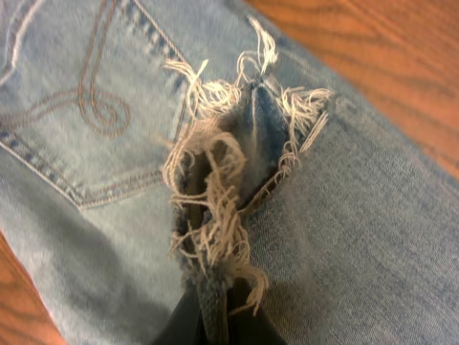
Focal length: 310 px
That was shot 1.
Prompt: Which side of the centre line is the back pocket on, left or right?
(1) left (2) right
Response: (1) left

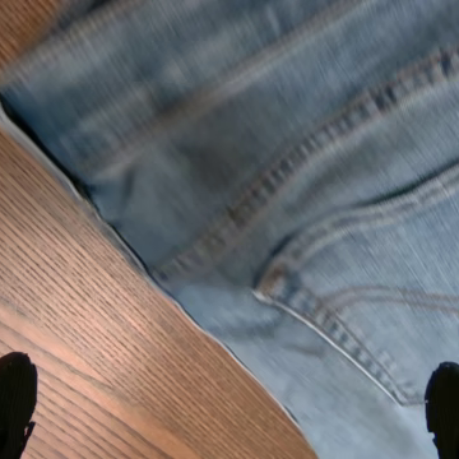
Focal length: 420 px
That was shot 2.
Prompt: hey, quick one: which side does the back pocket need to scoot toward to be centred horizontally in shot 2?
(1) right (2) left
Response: (2) left

